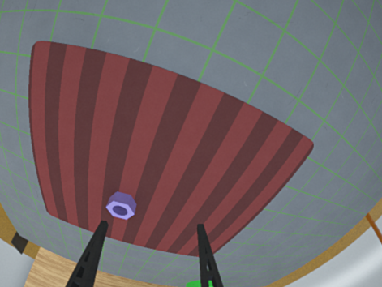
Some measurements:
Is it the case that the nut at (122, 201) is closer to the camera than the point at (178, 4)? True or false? False
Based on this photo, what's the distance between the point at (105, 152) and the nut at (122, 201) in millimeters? Roughly 51 mm
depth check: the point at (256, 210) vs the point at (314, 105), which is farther The point at (256, 210)
